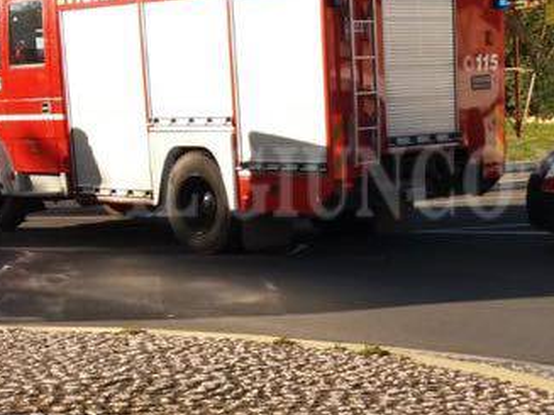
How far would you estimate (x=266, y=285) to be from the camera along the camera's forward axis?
9.30 m

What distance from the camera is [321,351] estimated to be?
6128 millimetres

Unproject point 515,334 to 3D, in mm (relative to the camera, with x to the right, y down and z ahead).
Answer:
(1525, 810, 7222)

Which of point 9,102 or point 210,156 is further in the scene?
point 9,102

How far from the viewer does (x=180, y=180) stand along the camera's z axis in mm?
11184

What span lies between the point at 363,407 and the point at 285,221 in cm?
594

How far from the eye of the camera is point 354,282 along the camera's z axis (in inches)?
366

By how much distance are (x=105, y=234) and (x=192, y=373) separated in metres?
7.60

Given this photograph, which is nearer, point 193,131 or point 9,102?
point 193,131

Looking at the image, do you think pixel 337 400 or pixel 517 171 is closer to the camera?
pixel 337 400

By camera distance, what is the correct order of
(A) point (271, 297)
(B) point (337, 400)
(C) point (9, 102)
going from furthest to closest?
1. (C) point (9, 102)
2. (A) point (271, 297)
3. (B) point (337, 400)

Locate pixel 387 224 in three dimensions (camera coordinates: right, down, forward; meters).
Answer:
(1.07, 0.16, 11.04)

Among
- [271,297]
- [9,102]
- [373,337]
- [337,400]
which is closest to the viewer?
[337,400]

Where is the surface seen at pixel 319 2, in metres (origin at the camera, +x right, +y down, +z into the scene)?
(0.37, -1.75, 9.73)

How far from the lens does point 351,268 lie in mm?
9942

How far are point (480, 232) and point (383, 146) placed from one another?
2.04m

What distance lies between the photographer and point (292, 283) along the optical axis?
934 centimetres

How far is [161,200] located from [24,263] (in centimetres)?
145

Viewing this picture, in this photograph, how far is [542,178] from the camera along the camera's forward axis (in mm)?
10135

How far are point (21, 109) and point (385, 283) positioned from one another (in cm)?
538

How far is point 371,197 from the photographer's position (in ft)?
34.1

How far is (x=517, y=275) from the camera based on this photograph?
9296mm

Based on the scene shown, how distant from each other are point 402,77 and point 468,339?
381 cm
